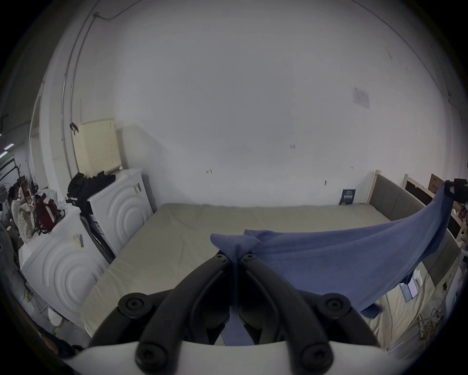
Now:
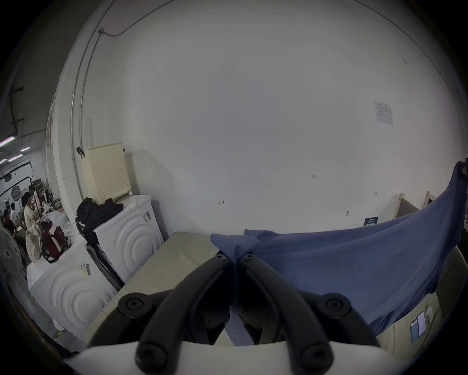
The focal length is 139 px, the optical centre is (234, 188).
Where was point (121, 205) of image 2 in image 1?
[114, 176]
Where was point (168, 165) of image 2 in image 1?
[158, 137]
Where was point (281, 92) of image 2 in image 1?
[265, 74]
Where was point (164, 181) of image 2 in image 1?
[154, 154]
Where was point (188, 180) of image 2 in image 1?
[178, 151]
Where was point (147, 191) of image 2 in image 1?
[137, 165]
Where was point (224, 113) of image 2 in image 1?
[214, 90]
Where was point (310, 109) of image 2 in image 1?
[291, 90]
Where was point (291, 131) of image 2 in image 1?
[272, 107]
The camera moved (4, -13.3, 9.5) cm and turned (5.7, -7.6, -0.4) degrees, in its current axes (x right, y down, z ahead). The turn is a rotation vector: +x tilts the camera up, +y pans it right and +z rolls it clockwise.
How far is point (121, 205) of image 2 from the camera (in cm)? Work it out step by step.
In image 1: (114, 176)
Lens distortion: too large to triangulate
Estimated depth ≈ 77.3 cm
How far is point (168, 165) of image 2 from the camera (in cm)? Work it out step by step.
In image 1: (158, 137)
Lens distortion: too large to triangulate
Estimated depth ≈ 100.5 cm
